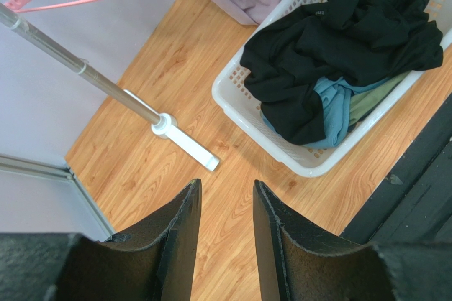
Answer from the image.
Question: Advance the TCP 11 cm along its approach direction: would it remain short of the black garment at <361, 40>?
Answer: yes

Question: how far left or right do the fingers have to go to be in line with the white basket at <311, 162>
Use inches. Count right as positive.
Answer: 5.0

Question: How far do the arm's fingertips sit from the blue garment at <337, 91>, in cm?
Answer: 33.8

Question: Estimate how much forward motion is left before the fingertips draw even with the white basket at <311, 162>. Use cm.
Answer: 18.0

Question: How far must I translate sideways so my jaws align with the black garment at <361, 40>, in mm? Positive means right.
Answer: 180

